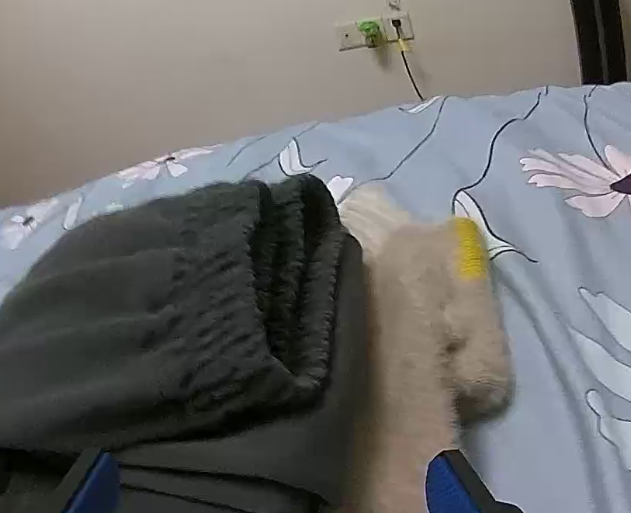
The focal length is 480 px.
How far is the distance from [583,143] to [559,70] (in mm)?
1166

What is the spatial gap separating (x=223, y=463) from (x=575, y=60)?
156.4 centimetres

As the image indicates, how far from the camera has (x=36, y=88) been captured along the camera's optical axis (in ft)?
5.995

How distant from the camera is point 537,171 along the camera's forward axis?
0.345 m

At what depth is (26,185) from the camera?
218.3 centimetres

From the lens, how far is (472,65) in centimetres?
138.5

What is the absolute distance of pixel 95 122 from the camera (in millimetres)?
1863

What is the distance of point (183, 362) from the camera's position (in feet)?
0.530

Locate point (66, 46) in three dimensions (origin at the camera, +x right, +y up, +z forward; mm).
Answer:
(-1004, 925, 1679)

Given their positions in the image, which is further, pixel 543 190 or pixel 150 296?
pixel 543 190

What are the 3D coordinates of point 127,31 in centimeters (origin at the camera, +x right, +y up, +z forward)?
(-68.6, 89.0, 159.6)

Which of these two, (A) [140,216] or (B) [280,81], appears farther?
(B) [280,81]

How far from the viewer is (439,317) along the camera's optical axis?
0.208 metres

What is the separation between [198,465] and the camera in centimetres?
15.3

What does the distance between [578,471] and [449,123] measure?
1.287 feet

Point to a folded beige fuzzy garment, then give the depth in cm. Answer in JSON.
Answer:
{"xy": [423, 350], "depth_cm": 19.6}

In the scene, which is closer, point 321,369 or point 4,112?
point 321,369

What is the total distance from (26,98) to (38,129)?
0.171 m
